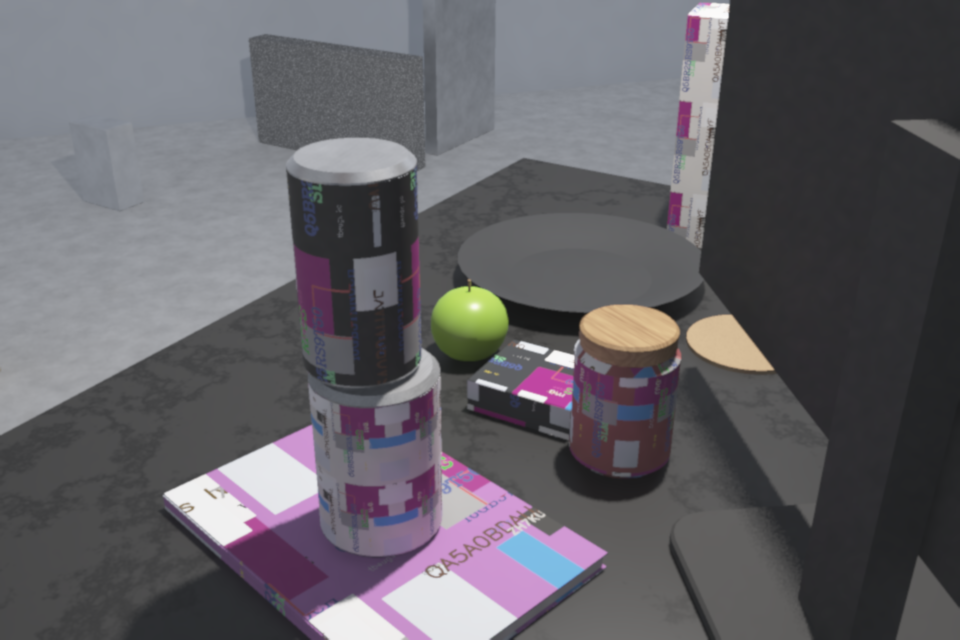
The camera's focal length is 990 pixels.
(1) distance from camera to the plate at (581, 261), in inches?
Solution: 38.6 in
(2) Depth-wise, the can at (379, 462) or the jar at (624, 390): which comes first?
Solution: The can
(3) Relative to the camera, is the spot at (373, 351) nearer than the spot at (133, 263)?
Solution: Yes
(4) What distance is the spot at (771, 13) from the camera at, in inches?
Solution: 24.0 in
